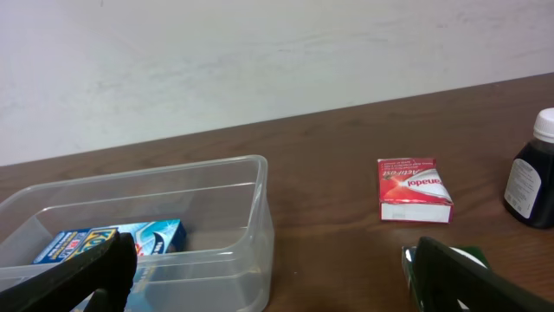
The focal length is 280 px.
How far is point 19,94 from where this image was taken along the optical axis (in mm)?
604

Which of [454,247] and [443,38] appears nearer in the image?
[454,247]

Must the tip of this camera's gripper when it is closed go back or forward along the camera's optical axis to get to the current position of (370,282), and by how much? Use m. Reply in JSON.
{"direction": "forward", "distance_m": 0.164}

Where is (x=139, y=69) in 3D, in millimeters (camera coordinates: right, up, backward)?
(-277, 175, -574)

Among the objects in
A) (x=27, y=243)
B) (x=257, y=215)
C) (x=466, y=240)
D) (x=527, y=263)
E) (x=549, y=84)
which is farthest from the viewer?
(x=549, y=84)

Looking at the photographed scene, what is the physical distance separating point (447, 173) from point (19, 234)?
1.684 feet

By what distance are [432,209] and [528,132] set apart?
25.4cm

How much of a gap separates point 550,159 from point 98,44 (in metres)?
0.70

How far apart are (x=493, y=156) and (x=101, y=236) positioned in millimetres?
510

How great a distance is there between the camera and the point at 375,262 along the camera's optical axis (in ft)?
0.91

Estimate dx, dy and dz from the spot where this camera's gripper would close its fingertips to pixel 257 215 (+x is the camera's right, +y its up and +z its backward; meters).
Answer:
(-0.013, -0.013, -0.128)

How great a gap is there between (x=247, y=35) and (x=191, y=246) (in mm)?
398

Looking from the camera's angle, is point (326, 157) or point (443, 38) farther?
point (443, 38)

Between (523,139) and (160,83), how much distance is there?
2.088 ft

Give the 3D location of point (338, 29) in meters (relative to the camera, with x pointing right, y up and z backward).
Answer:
(0.122, 0.238, -0.531)

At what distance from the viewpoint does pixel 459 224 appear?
0.966 feet

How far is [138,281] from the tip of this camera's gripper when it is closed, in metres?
0.17

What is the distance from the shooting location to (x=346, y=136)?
0.50 meters

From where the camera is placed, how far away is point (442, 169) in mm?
375

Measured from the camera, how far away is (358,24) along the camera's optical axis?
52.6cm

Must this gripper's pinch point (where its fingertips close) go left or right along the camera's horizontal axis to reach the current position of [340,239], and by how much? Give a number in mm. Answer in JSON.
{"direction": "right", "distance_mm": 73}

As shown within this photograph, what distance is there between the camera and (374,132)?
19.46 inches

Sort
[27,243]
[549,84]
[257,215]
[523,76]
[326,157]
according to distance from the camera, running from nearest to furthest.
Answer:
[257,215]
[27,243]
[326,157]
[549,84]
[523,76]

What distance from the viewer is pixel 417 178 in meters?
0.31

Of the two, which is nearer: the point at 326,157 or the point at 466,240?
the point at 466,240

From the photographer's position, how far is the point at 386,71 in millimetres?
569

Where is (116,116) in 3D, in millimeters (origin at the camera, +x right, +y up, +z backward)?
(-355, 86, -627)
